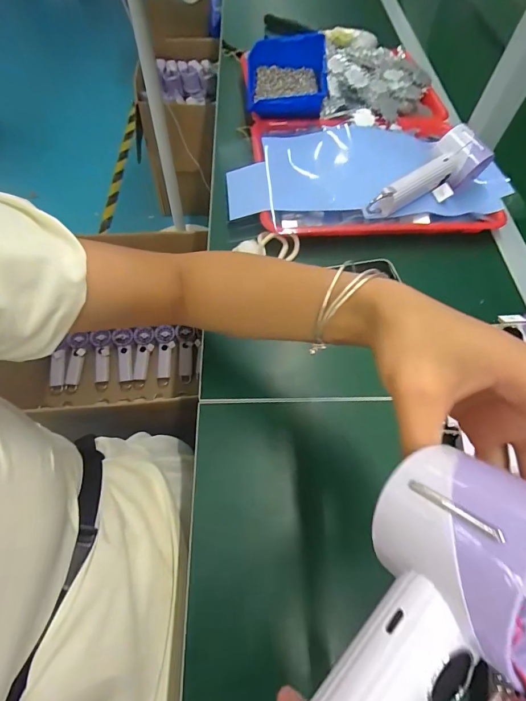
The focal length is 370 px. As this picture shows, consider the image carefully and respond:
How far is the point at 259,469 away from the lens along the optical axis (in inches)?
16.81

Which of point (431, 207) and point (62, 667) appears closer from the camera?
point (62, 667)

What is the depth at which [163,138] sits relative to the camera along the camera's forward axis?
1.096 m

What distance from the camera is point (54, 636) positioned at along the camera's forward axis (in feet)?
1.034

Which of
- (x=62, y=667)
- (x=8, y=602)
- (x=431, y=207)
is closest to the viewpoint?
(x=8, y=602)

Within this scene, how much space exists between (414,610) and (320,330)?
166mm

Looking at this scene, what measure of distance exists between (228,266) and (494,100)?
50.1cm

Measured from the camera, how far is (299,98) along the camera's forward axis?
539mm

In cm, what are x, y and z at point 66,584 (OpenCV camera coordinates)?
(-17.5, 20.9, 33.2)

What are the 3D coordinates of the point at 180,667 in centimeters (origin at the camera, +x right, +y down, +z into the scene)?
(-8.0, 30.5, 35.9)

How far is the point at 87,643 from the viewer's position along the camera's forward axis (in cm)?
32.4

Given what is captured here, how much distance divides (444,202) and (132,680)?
24.60 inches

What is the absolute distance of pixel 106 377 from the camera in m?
1.087

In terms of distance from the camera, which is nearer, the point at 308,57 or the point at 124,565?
the point at 124,565

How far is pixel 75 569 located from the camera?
33.8cm

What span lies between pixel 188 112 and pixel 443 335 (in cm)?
109.1

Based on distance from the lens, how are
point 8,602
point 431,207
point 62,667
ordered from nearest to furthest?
point 8,602 → point 62,667 → point 431,207

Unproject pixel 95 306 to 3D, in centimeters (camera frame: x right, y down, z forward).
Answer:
(-14.2, -3.7, 31.6)

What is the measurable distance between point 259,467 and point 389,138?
0.522 meters

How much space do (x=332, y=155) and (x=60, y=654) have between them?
68.9cm

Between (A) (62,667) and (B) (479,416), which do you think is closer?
(B) (479,416)

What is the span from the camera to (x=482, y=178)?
520 mm

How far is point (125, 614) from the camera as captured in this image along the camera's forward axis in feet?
1.142
